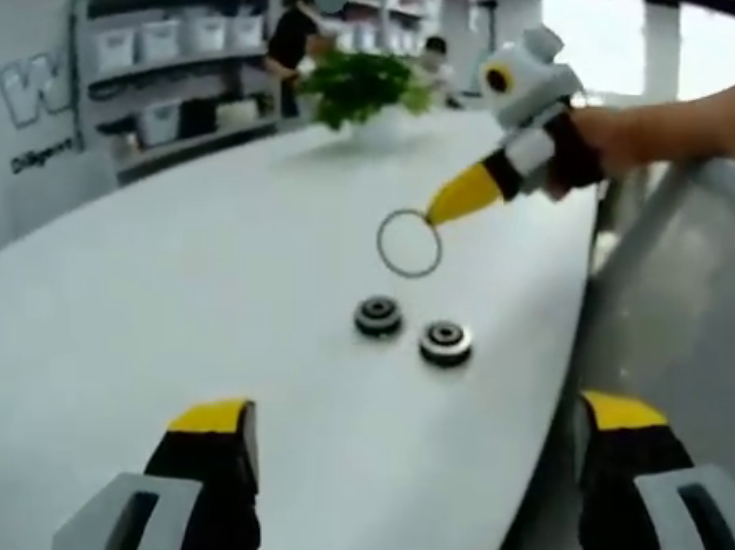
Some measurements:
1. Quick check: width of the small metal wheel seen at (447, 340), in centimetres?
About 4.1 centimetres, judging by the image.
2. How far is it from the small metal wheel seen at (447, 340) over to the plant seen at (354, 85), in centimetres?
About 75.4 centimetres apart.
